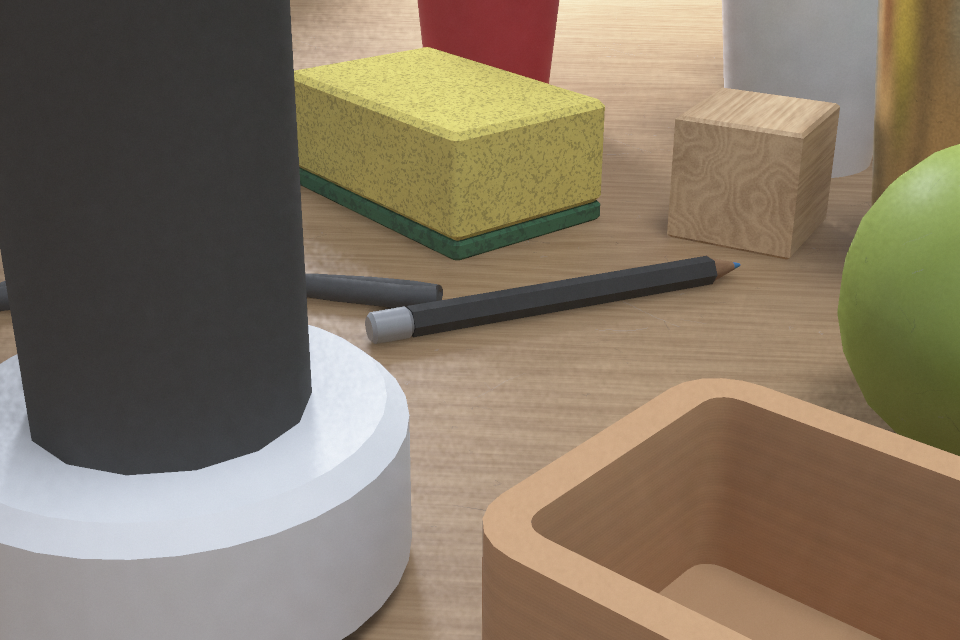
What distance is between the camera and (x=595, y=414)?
0.991 feet

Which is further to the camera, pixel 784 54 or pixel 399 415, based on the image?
pixel 784 54

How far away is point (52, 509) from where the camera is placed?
202mm

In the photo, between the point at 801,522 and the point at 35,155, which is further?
the point at 801,522

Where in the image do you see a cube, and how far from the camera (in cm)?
(752, 171), 38.3 cm

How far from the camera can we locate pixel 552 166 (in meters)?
0.397

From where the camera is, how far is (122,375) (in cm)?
20.4

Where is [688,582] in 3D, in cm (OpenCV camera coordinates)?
(3.9, 4.9, 23.9)

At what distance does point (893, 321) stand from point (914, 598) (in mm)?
60

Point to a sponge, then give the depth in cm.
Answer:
(449, 149), 37.2 cm

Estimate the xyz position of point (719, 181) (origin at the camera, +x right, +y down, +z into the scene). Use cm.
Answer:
(7.2, -4.2, 38.9)

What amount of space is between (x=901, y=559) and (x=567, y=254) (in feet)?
0.626

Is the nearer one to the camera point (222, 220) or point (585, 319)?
point (222, 220)

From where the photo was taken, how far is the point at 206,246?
199 millimetres

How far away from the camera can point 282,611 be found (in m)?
0.210

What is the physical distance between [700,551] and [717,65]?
40.4cm

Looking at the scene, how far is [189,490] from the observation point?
0.680 feet

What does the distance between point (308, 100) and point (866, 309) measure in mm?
224

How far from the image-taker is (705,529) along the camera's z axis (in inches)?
9.47
